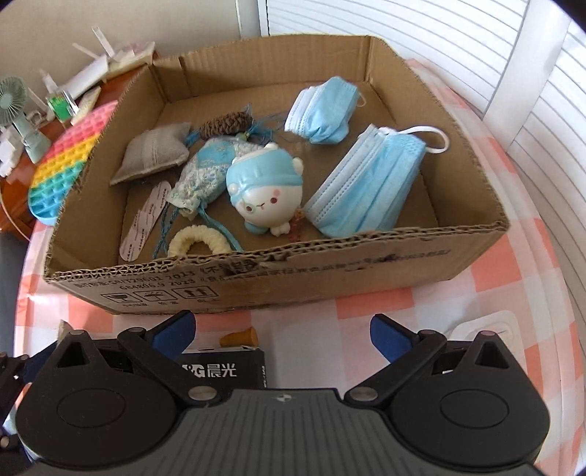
Operator: What's the depth of the spot at pixel column 84, row 307 in this frame? Use a full sentence.
Robot: The spot at pixel column 84, row 307 lies at roughly 18.2 cm from the camera.
Operator: How far does the spot at pixel column 303, row 264 lie from the point of view of this shot? Use a full sentence.
Robot: Looking through the camera, the spot at pixel column 303, row 264 is about 11.3 cm away.
Operator: Find the distance between the spot at pixel column 371, row 348 and the camera. Use a full sentence.
Robot: The distance between the lens and the spot at pixel column 371, row 348 is 16.2 cm.
Operator: In this picture, how far from the camera is the spot at pixel column 490, row 148? Use a full sentence.
Robot: The spot at pixel column 490, row 148 appears at a camera distance of 23.0 cm.
Operator: Depth-wise, which is further back, the spot at pixel column 296, row 267 or the spot at pixel column 185, row 59? Use a full sentence.
Robot: Of the pair the spot at pixel column 296, row 267 and the spot at pixel column 185, row 59, the one farther out is the spot at pixel column 185, row 59.
Operator: What is the depth value of the spot at pixel column 84, row 295? Use a full sentence.
Robot: The depth of the spot at pixel column 84, row 295 is 12.8 cm.
